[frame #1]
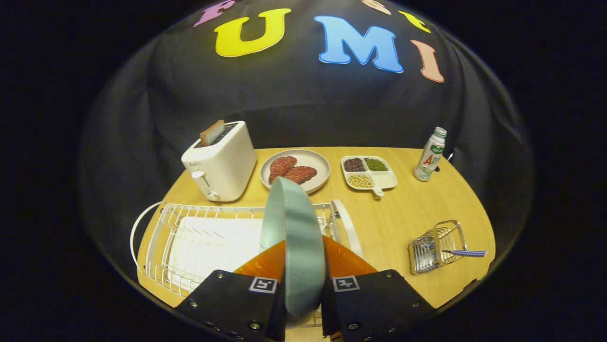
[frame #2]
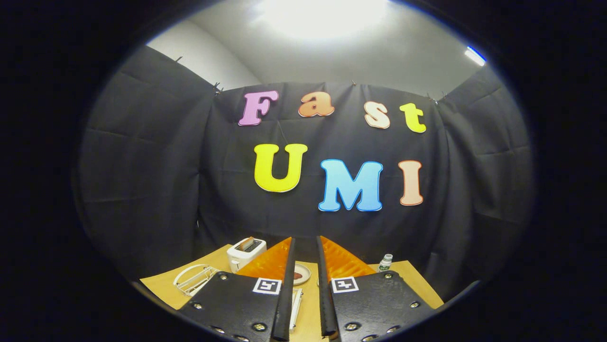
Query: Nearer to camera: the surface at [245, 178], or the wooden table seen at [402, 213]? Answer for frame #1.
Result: The wooden table seen at [402, 213]
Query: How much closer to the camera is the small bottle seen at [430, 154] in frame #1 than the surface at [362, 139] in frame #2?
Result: 19.9 inches
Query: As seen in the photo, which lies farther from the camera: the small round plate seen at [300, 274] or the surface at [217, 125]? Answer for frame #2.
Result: The surface at [217, 125]
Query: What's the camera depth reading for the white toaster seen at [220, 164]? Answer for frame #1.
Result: 11.9 inches
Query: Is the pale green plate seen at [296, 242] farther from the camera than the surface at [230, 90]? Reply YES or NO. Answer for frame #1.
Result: NO
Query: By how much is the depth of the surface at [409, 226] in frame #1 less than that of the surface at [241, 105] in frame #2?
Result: 28.1 inches
